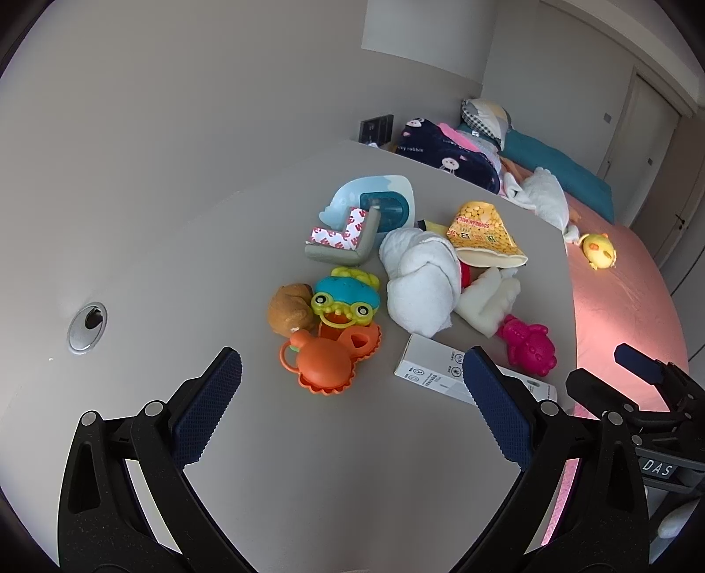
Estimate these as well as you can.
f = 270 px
distance camera the grey table at (x=307, y=463)
Give it in inches. A rough figure will do. Spell it out. Six inches.
Quick sanity check: the orange toy at (x=327, y=362) more than 3.8 inches out from the camera? Return a boolean. True
What's farther from the viewpoint: the blue-and-white blister pack at (x=373, y=202) or the pink toy at (x=529, y=348)? The blue-and-white blister pack.
Depth check: is the point at (x=569, y=253) in front of the white towel at (x=418, y=282) from the camera's point of view? Return a boolean. False
